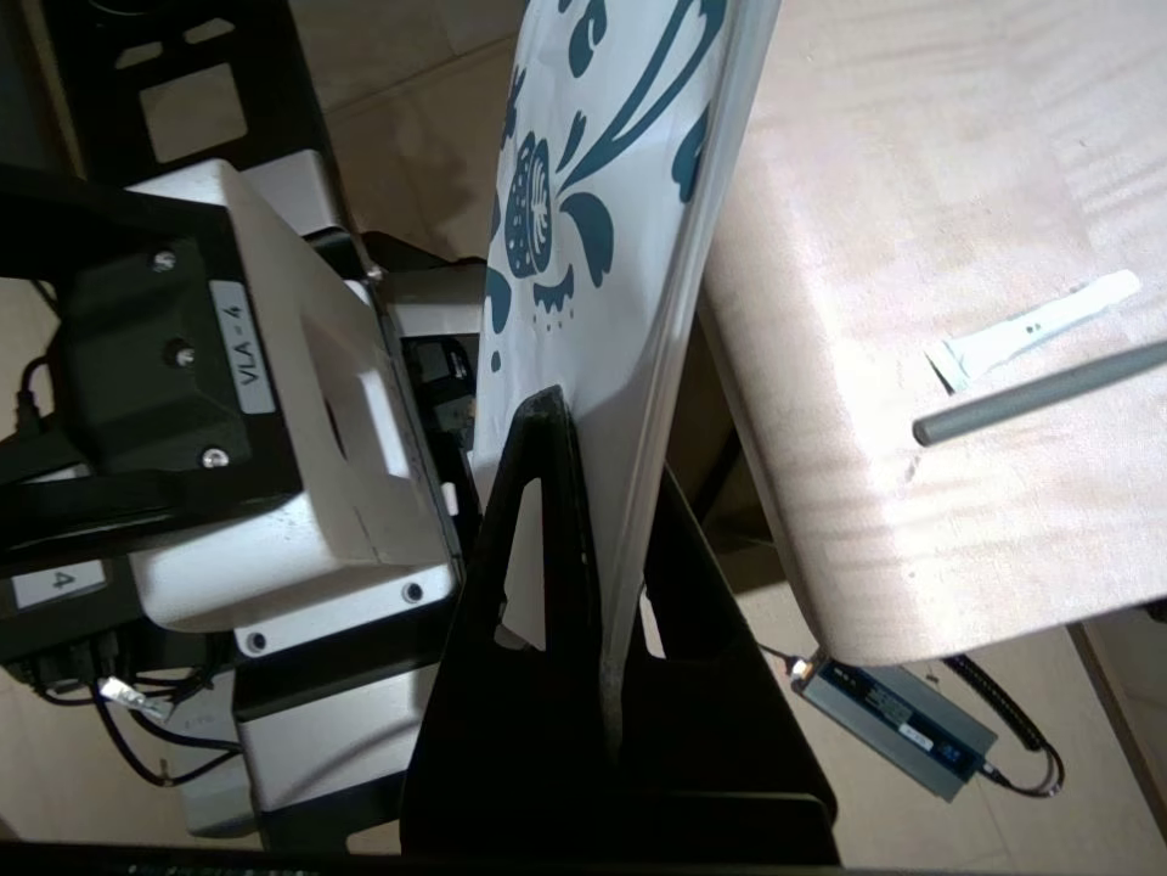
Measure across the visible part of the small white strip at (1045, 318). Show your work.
Physical size ≈ 7.6 cm
Edge pixels: (935, 374), (1134, 274)
Apparent size = √((1134 - 935)² + (374 - 274)²) = 223 px
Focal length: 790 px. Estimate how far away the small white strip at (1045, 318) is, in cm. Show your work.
Depth = focal length · physical size / apparent size = 790 · 7.6 / 223 = 26.9 cm
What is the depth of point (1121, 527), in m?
0.28
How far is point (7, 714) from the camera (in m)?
1.16
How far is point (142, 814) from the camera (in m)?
1.11
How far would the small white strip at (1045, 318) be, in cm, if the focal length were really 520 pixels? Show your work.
Depth = focal length · physical size / apparent size = 520 · 7.6 / 223 = 17.7 cm
